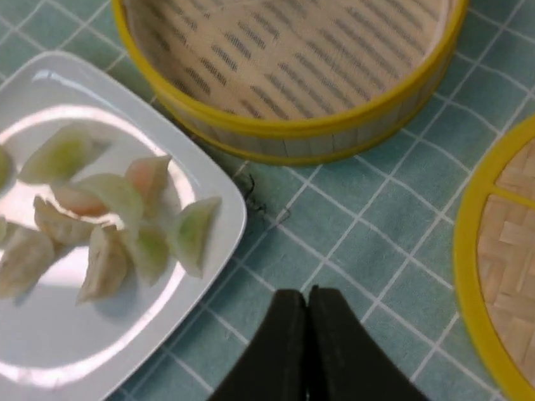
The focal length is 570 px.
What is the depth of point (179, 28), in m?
0.451
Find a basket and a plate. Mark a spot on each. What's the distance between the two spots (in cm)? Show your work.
Basket: at (301, 128), depth ≈ 37.5 cm
Plate: at (59, 337), depth ≈ 40.6 cm
Gap across the image ≈ 22.2 cm
Depth gap = 40.6 - 37.5 = 3.1 cm
Distance = √(gap across the image² + depth gap²) = √(22.2² + 3.1²) = 22.4 cm
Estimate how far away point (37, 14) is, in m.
0.506
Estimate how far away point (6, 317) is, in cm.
41.4
